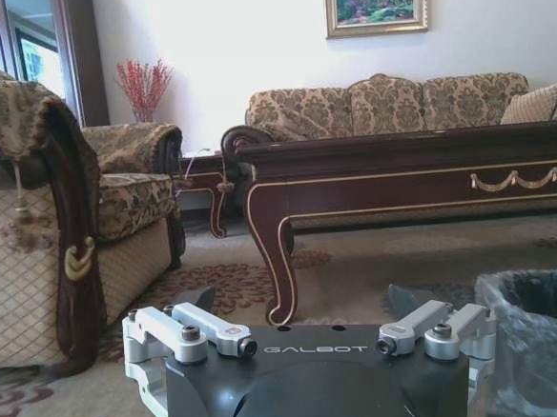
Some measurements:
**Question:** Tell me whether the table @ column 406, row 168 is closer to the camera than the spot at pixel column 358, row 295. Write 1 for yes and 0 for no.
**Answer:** 1

